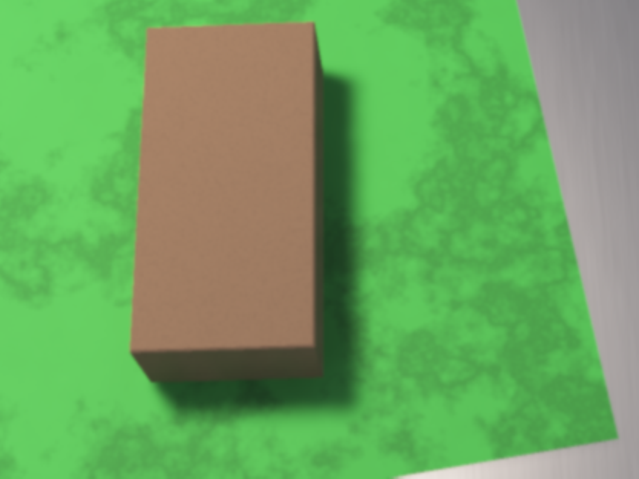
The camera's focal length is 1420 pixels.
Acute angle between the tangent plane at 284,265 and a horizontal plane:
0°
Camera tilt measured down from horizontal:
68°
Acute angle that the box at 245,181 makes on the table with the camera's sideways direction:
90°
